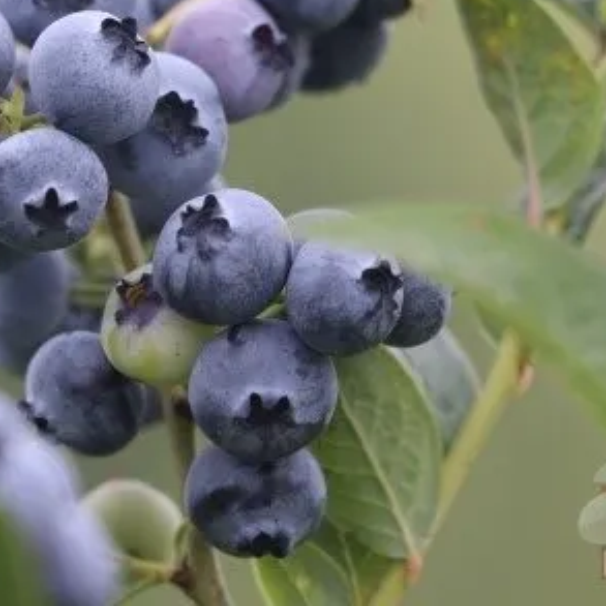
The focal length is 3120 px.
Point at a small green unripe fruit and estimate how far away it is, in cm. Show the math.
Pixel: (149, 334)
Edges: (114, 288), (187, 379)
Apparent span = √((187 − 114)² + (379 − 288)²) = 117 px
Real span ≈ 1.3 cm
Depth = focal length × real span / apparent span = 3120 × 1.3 / 117 = 34.7 cm
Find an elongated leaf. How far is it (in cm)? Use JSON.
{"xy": [565, 325], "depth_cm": 27.7}
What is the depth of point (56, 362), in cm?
37.3
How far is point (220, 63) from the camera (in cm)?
38.0
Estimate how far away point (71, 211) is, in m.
0.344
